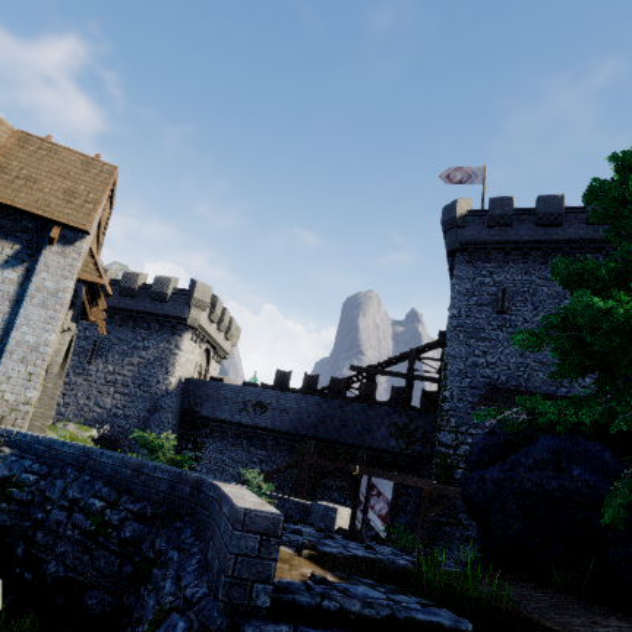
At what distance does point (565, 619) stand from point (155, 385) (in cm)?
3007

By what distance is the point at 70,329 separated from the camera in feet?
45.0

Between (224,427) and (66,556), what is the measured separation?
82.3ft

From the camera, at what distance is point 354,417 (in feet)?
97.8

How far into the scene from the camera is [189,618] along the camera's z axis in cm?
380

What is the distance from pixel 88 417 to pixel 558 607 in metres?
31.9

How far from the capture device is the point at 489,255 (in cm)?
2895

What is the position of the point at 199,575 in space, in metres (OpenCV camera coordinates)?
(-1.21, 2.68, 4.69)

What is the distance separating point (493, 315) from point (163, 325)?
860 inches

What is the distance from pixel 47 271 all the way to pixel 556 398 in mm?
24170

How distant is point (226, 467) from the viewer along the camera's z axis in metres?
31.0

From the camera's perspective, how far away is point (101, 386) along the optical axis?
31.9 m

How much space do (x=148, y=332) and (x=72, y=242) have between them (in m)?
21.8

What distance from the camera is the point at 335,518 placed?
14722mm

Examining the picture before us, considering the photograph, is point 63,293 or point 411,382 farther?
point 411,382

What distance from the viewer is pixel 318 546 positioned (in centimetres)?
687

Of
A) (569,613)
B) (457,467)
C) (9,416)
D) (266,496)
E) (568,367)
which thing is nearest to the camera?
(569,613)

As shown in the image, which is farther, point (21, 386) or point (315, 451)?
point (315, 451)

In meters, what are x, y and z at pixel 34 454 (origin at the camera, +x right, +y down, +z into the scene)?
(-5.61, 2.76, 8.86)

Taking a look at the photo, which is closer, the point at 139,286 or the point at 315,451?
the point at 315,451

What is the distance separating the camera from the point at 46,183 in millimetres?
12735

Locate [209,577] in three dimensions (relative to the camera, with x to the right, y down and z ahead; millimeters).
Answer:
(-1090, 2665, 4641)

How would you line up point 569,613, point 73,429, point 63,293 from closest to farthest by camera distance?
point 569,613
point 63,293
point 73,429
